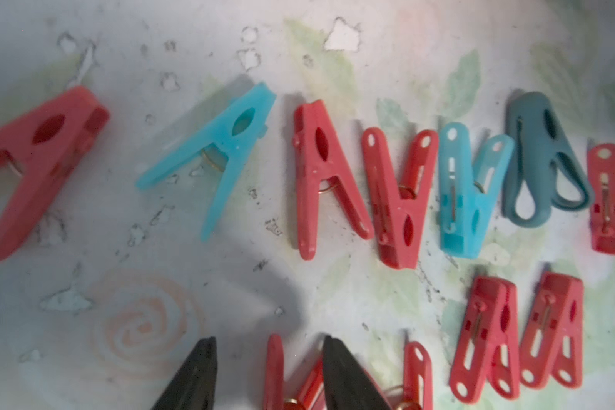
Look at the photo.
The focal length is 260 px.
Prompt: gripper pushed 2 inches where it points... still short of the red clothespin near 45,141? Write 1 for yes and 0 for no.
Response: 0

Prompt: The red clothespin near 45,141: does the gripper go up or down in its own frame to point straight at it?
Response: up

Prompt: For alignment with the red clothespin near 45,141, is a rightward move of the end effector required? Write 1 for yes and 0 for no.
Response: 0

